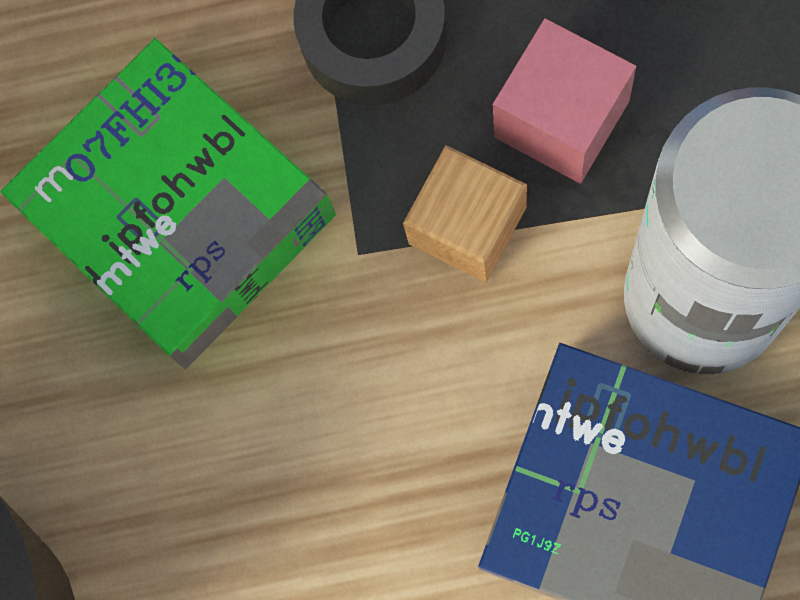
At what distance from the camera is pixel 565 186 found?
1.751 ft

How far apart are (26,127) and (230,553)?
0.550ft

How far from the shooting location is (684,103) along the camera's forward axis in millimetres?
537

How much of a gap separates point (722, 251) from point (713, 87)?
0.162 meters

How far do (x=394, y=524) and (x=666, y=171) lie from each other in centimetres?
17.3

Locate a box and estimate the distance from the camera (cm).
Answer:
(170, 202), 51.6 cm

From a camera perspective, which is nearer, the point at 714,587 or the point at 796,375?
the point at 714,587

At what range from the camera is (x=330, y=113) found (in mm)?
547

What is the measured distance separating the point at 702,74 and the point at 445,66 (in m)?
0.088

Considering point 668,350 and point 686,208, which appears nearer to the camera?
point 686,208

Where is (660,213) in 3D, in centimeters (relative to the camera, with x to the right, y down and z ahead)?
(6.6, -2.2, 39.7)

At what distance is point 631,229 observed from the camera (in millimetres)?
530

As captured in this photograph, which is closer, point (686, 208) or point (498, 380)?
point (686, 208)

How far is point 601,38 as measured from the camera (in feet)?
1.785

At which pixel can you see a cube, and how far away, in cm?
[466, 213], 50.3 cm

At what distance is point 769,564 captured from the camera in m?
0.475

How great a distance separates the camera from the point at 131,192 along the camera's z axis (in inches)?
20.38

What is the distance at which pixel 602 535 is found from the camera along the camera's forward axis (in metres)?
0.480

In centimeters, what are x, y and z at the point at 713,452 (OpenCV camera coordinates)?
(9.7, 4.7, 48.3)
